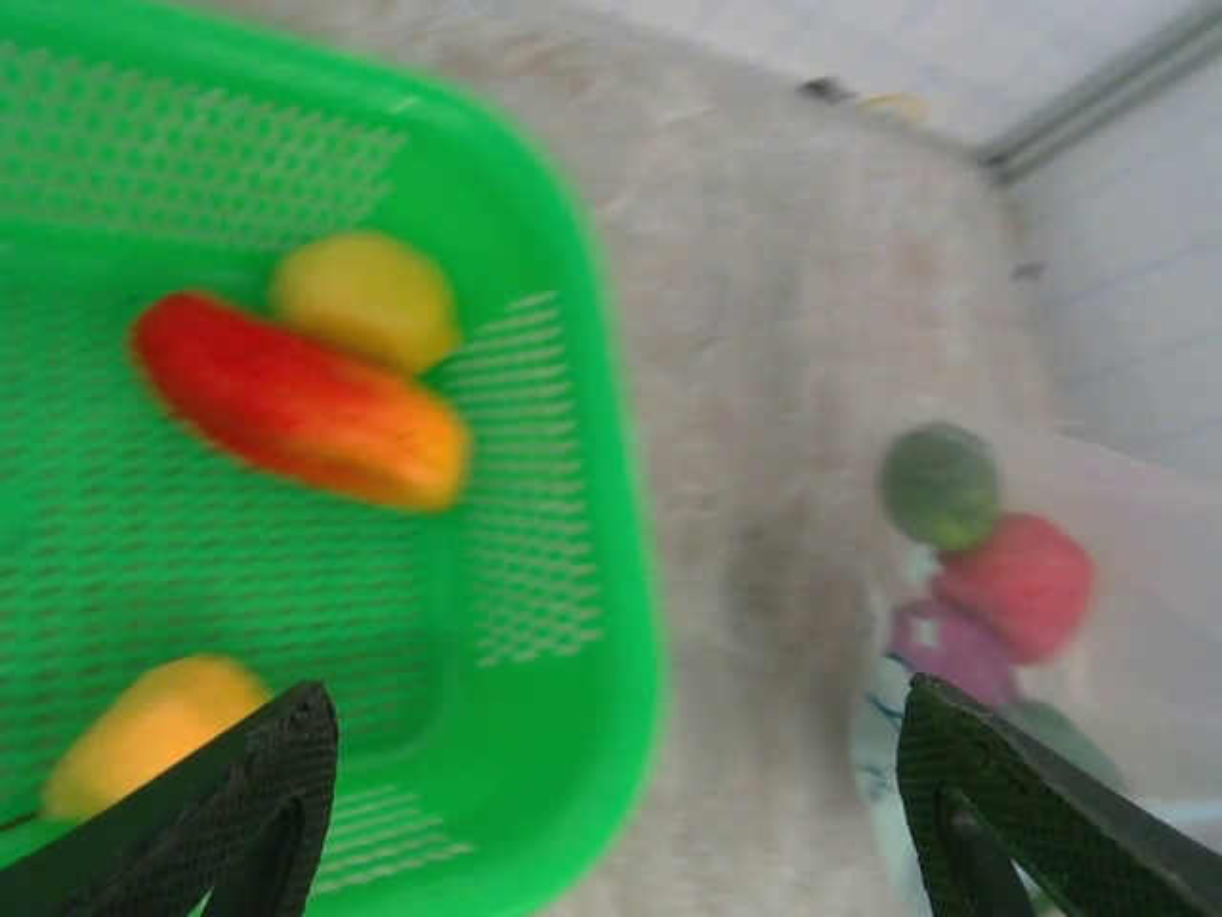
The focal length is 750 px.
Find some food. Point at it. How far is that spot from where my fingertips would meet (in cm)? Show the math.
Where the fingertips would meet: pixel (619, 720), depth ≈ 9.6 cm
Food: pixel (325, 419), depth ≈ 26.0 cm
Forward = object depth − fingertip depth = 26.0 − 9.6 = 16.4 cm
Right of the fingertips ≈ -10.0 cm
Down from the fingertips ≈ -4.8 cm
Distance = √(forward² + right² + down²) = √(16.4² + (-10.0)² + (-4.8)²) = 19.8 cm
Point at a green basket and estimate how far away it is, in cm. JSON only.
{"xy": [180, 148], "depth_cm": 24.6}
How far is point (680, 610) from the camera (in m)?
0.37
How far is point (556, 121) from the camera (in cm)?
41.9
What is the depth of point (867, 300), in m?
0.53
